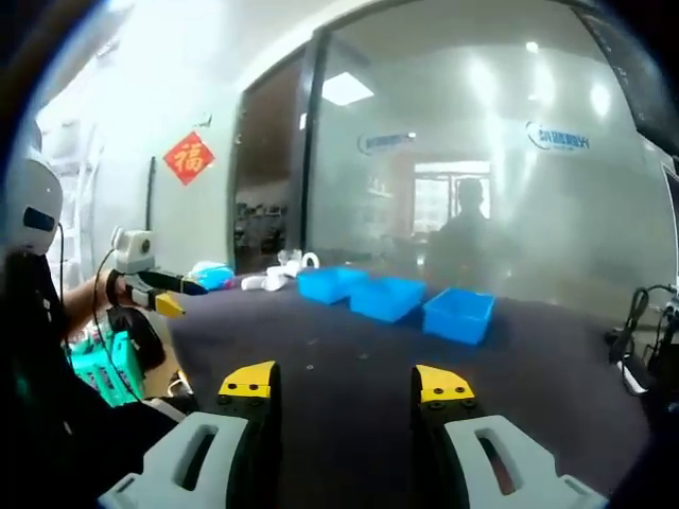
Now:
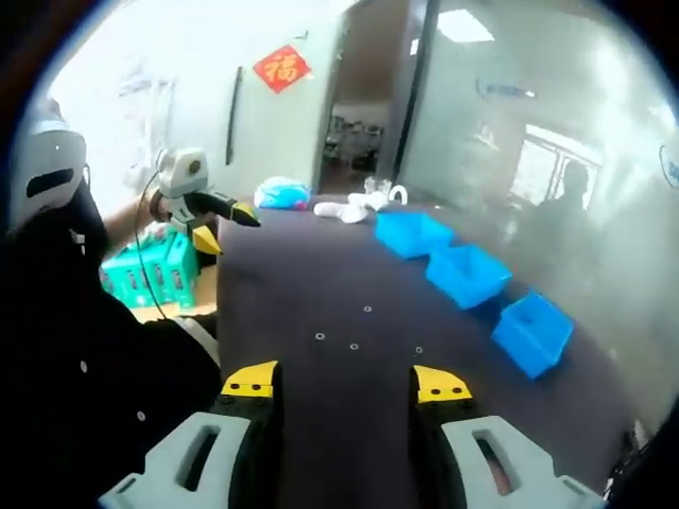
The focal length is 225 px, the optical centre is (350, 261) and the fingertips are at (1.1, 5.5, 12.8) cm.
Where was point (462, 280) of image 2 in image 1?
[384, 300]
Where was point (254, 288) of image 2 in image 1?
[211, 349]
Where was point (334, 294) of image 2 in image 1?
[279, 338]
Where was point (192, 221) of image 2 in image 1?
[152, 290]
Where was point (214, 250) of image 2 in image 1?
[176, 311]
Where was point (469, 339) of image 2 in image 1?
[405, 338]
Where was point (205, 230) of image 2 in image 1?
[165, 296]
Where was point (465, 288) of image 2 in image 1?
[389, 305]
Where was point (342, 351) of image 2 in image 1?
[299, 373]
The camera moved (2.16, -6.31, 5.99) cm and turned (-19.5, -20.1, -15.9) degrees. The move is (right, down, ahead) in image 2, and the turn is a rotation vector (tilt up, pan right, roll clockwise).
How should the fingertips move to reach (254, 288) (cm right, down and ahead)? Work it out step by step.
Match in image 1: (211, 349)
Lens distortion: too large to triangulate
Estimated depth ≈ 29.6 cm
Right of the camera ≈ -13.7 cm
Down from the camera ≈ 3.8 cm
Offset = (right, down, depth) - fingertips = (-13.7, 3.8, 29.6) - (1.1, 5.5, 12.8) = (-14.8, -1.7, 16.8) cm
Between the fingers? no
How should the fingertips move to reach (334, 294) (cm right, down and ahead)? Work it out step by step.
Match in image 1: (279, 338)
Lens distortion: too large to triangulate
Estimated depth ≈ 32.1 cm
Right of the camera = (x - centre x) × depth / focal length = (334 - 350) × 32.1 / 225 = -2.3 cm
Down from the camera = (y - centre y) × depth / focal length = (294 - 261) × 32.1 / 225 = 4.7 cm
Offset = (right, down, depth) - fingertips = (-2.3, 4.7, 32.1) - (1.1, 5.5, 12.8) = (-3.4, -0.8, 19.3) cm
Between the fingers? no
